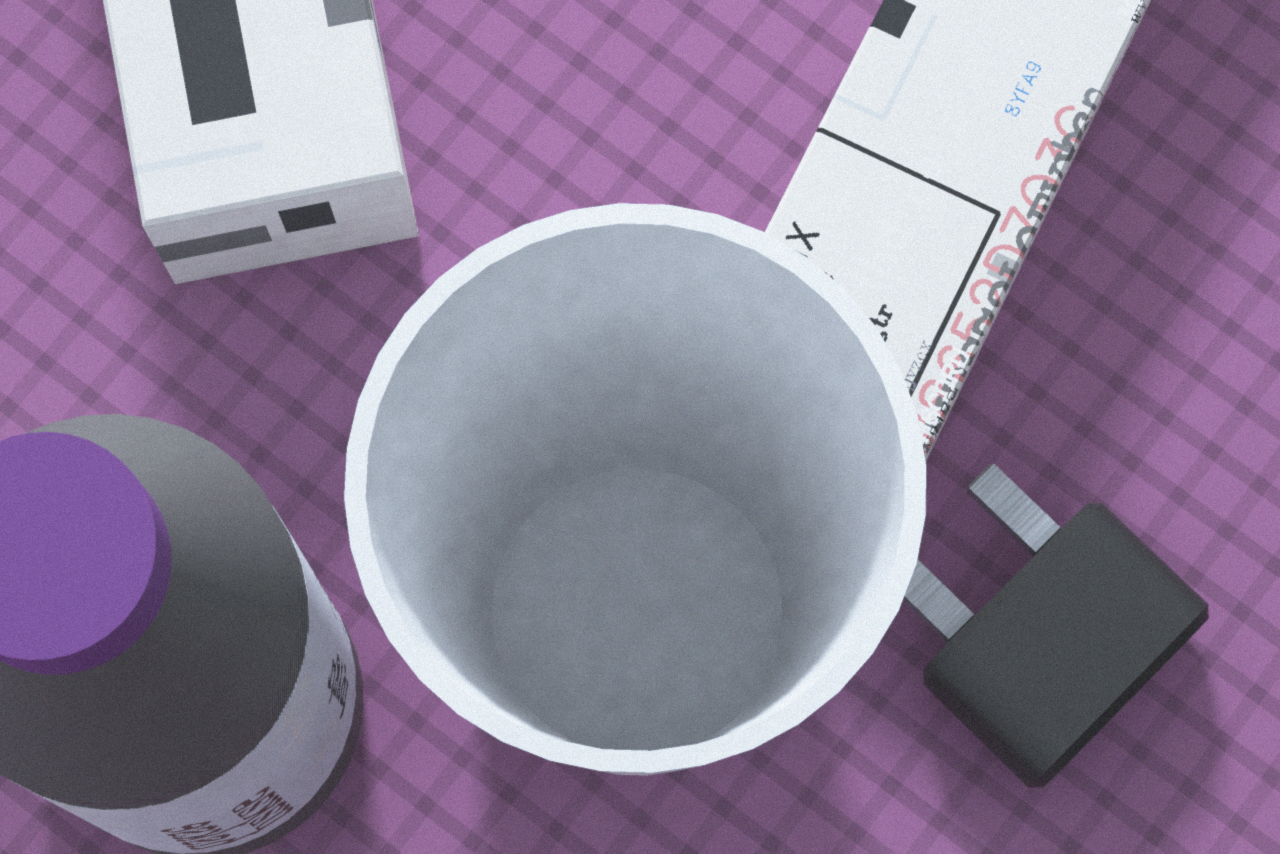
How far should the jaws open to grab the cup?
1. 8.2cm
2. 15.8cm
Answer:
1.
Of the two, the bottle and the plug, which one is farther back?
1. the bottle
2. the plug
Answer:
2.
